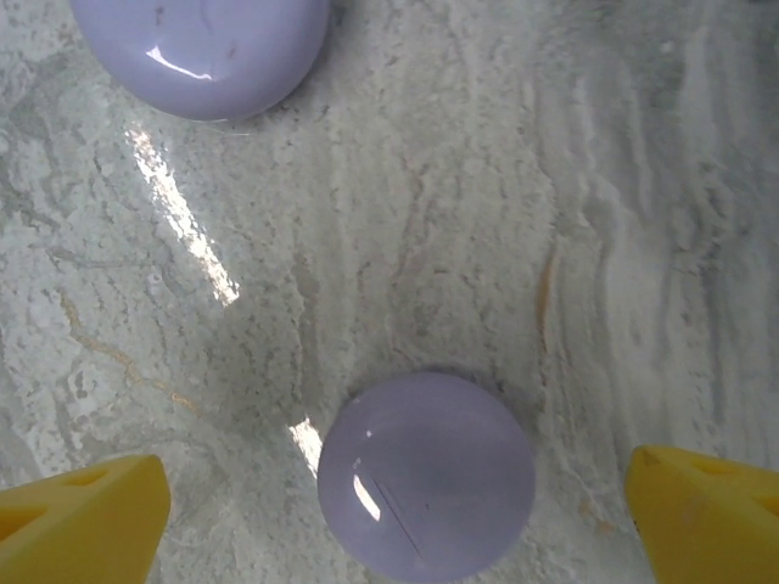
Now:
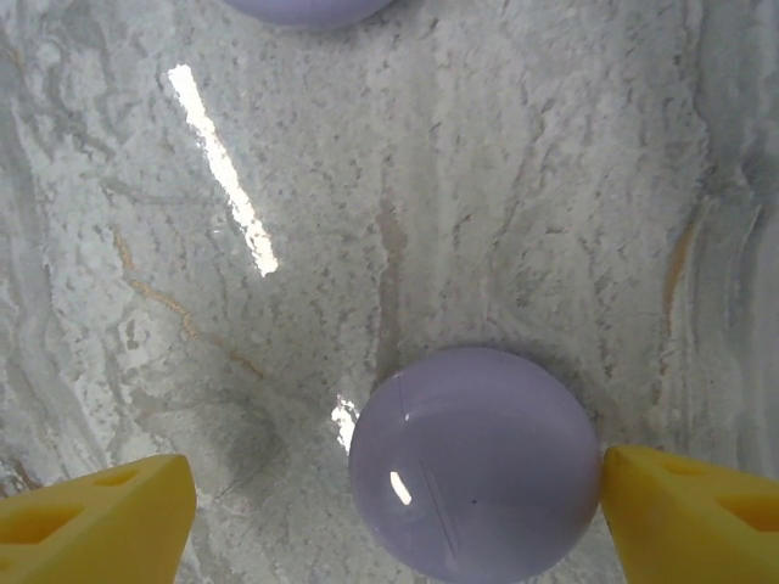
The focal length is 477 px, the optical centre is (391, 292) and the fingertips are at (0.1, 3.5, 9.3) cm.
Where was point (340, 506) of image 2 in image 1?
[280, 528]
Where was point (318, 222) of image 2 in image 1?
[241, 275]
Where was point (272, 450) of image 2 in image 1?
[214, 481]
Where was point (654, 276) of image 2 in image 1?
[526, 304]
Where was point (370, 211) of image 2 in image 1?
[286, 263]
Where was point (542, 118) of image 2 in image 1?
[420, 180]
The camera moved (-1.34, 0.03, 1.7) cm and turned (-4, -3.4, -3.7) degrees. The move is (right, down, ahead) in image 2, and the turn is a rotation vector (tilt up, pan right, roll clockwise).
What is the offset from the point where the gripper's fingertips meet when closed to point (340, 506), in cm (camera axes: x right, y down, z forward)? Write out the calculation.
Same point in image 1: (280, 528)
Lens distortion: small
With the camera's turn undone = (280, 528) rotated by (4, 3.4, 3.7) degrees = (299, 479)
Disparity in x = 299 - 340 = -41 px
Pixels from centre = 299 - 391 = -92 px
Depth = (focal length * move right - pixels from centre * move ahead) / disparity = (477 * (-1.34) - (-92) * 1.7) / (-41) = (-639.18 - (-156.4)) / (-41) = -482.78 / (-41) = 11.8 cm
Right of the camera = (x - centre x) * depth / focal length = (340 - 391) * 11.8 / 477 = -1.3 cm
Down from the camera = (y - centre y) * depth / focal length = (506 - 292) * 11.8 / 477 = 5.3 cm
From the fingertips = (right, down, depth) - fingertips = (-1.3, 5.3, 11.8) - (0.1, 3.5, 9.3) = (-1.4, 1.8, 2.5) cm
If I closed now, would that point be between the fingertips? no
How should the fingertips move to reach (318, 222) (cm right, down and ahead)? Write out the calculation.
Same point in image 1: (241, 275)
Lens distortion: small
With the camera's turn undone = (241, 275) rotated by (4, 3.4, 3.7) degrees = (273, 233)
Disparity in x = 273 - 318 = -45 px
Pixels from centre = 273 - 391 = -118 px
Depth = (focal length * move right - pixels from centre * move ahead) / disparity = (477 * (-1.34) - (-118) * 1.7) / (-45) = (-639.18 - (-200.6)) / (-45) = -438.58 / (-45) = 9.7 cm
Right of the camera = (x - centre x) * depth / focal length = (318 - 391) * 9.7 / 477 = -1.5 cm
Down from the camera = (y - centre y) * depth / focal length = (222 - 292) * 9.7 / 477 = -1.4 cm
From the fingertips = (right, down, depth) - fingertips = (-1.5, -1.4, 9.7) - (0.1, 3.5, 9.3) = (-1.6, -4.9, 0.4) cm
If I closed now, would that point be between the fingertips? no
